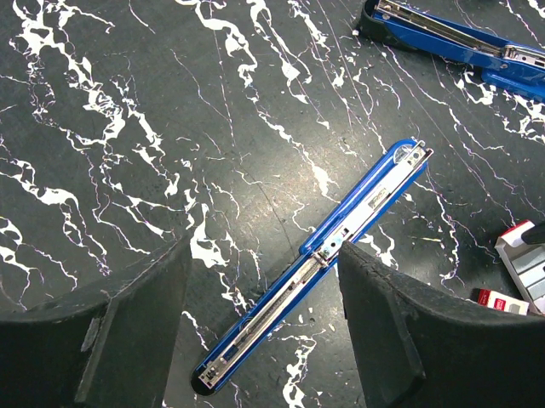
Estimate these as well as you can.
Is the surface at (x=138, y=395) at less than 7.7 inches from the camera? True or false?
true
how far away is the surface at (x=495, y=87) from the camera in this shot
Give it in inches.
approximately 13.2 inches
Tell me how far into the scene the surface at (x=505, y=46) sits, measured from the camera. Give it in inches.
approximately 12.3 inches
